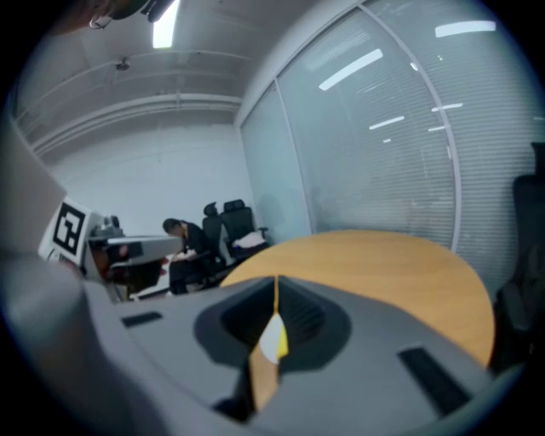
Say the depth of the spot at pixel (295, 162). 116.0 cm
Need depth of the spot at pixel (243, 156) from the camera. 207.9 cm
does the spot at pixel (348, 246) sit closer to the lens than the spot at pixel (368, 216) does yes
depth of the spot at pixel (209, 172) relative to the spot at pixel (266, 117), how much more 55.7 cm
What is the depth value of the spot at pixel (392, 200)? 60.0 cm
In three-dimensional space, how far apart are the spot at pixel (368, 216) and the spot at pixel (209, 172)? 217.0 cm
